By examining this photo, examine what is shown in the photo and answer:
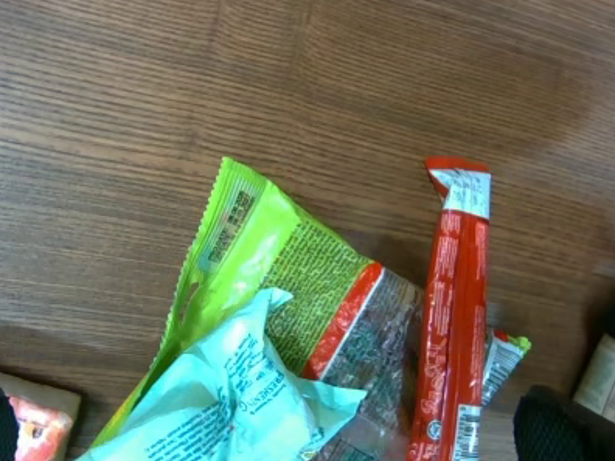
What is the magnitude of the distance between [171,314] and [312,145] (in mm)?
97

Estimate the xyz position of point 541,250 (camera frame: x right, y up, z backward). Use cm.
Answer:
(12.0, -1.1, -27.0)

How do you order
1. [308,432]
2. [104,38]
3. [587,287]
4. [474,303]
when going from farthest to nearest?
[587,287], [474,303], [104,38], [308,432]

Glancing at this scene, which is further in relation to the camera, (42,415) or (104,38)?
(104,38)

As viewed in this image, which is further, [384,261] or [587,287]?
[587,287]

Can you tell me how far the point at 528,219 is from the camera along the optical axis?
26.6 cm

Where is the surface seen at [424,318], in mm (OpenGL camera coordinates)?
(50, -39, -224)

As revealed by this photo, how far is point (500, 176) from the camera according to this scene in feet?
0.848

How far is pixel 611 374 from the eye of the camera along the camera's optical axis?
10.14 inches

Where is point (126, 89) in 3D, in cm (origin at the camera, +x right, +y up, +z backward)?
(-7.5, 5.8, -20.3)

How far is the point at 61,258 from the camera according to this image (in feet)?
0.660

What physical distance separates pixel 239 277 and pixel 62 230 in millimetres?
76

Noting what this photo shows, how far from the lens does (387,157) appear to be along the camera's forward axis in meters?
0.240

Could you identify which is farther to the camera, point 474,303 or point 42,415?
point 474,303

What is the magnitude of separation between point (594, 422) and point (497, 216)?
191 millimetres

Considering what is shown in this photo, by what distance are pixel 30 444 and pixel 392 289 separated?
0.156m

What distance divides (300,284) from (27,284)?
0.372ft

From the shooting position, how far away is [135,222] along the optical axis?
209mm

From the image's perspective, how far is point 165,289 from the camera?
0.706ft

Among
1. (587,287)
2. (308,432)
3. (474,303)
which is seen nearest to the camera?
(308,432)

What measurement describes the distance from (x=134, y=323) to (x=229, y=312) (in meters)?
0.043

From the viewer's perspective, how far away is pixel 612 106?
0.274 metres

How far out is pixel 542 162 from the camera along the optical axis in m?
0.265
